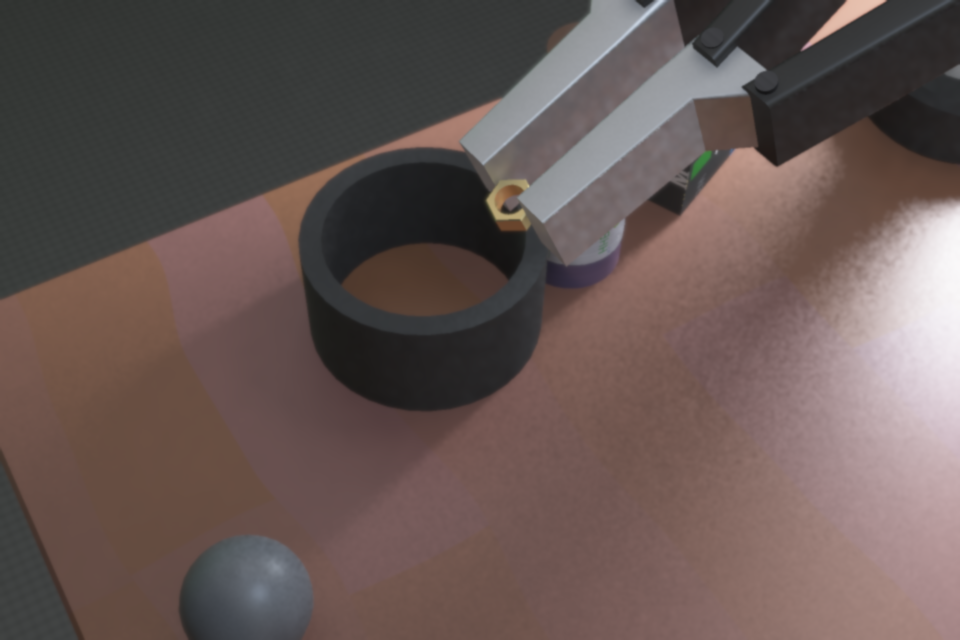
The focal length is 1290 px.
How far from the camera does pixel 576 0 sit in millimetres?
1761

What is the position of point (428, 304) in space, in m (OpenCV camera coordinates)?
(-0.021, -0.006, 0.520)

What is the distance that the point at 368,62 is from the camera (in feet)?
5.503

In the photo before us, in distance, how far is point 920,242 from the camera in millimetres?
545

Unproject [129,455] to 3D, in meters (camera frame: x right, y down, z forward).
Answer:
(-0.129, 0.050, 0.475)

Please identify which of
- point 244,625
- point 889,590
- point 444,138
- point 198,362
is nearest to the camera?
point 244,625

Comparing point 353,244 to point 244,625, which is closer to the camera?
point 244,625

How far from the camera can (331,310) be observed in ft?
1.511

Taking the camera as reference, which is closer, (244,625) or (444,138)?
(244,625)

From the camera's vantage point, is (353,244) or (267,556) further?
(353,244)

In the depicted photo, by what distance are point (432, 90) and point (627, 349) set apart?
1185mm

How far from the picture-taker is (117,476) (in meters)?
0.469

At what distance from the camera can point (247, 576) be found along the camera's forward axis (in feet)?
1.309

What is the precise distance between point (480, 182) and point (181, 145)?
3.770ft

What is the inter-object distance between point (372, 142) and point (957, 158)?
1.088 metres

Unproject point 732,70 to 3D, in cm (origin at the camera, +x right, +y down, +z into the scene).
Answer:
(5.0, -5.0, 25.7)

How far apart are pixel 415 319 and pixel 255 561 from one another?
0.103 metres

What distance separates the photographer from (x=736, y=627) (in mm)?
437

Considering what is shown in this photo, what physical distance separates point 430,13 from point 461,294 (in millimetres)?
1282

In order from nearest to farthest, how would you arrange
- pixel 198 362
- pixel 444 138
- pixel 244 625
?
pixel 244 625 < pixel 198 362 < pixel 444 138

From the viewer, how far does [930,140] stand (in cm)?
56.3

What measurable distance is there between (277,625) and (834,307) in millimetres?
260

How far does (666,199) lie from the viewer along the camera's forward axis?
549mm
